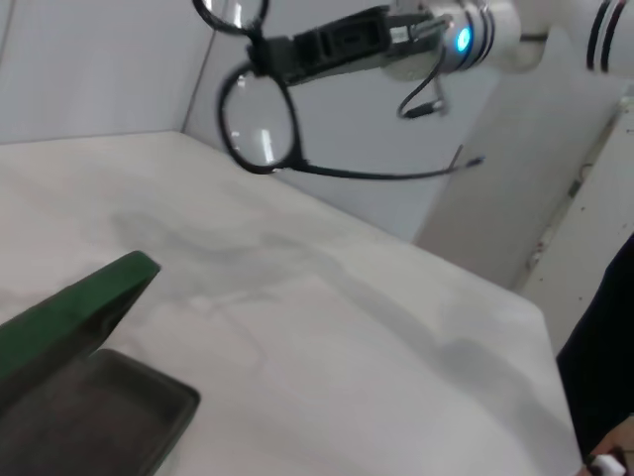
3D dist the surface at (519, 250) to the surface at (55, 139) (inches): 60.3
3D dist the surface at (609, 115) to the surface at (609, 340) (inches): 36.4
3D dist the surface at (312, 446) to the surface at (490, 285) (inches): 20.6
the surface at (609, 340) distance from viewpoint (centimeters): 103.6
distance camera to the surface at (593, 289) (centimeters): 175.8
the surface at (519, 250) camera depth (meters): 1.877
